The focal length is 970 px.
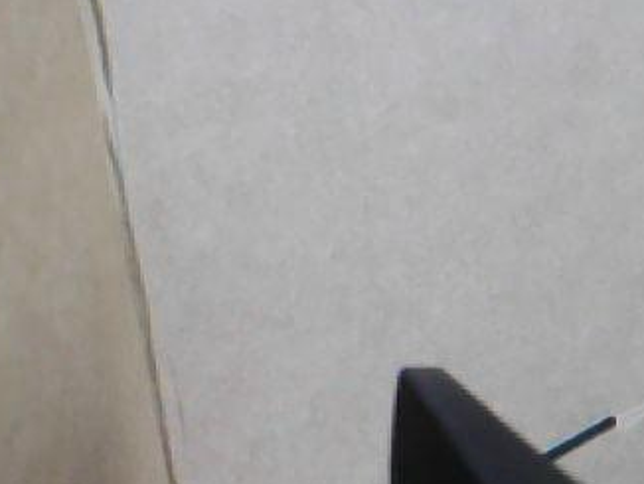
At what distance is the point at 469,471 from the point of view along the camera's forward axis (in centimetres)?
9.4

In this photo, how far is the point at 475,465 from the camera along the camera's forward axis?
95 millimetres

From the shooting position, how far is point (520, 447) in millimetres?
99

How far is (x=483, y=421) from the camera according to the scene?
10.4 centimetres

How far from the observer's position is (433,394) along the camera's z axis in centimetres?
11.0

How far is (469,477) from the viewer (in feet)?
0.307
